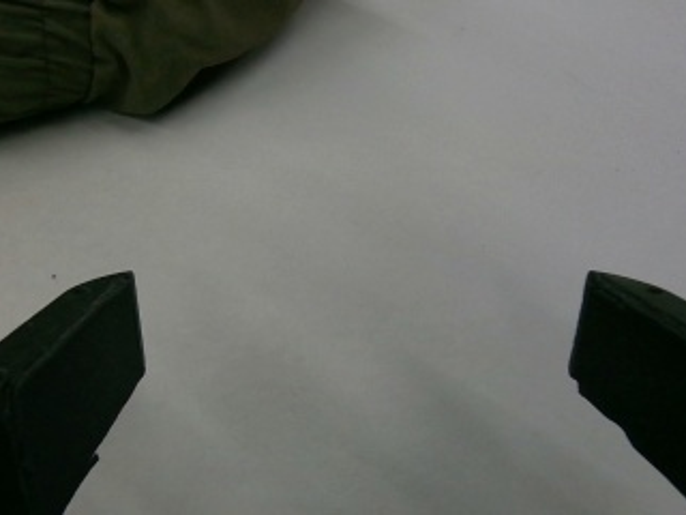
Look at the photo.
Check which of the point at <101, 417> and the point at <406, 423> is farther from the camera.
the point at <406, 423>
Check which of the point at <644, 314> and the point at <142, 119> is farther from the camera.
the point at <142, 119>
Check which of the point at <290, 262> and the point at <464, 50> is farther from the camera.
the point at <464, 50>
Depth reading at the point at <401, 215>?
16 cm
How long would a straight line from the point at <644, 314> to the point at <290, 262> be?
9 cm
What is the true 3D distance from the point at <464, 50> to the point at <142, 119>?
15 cm
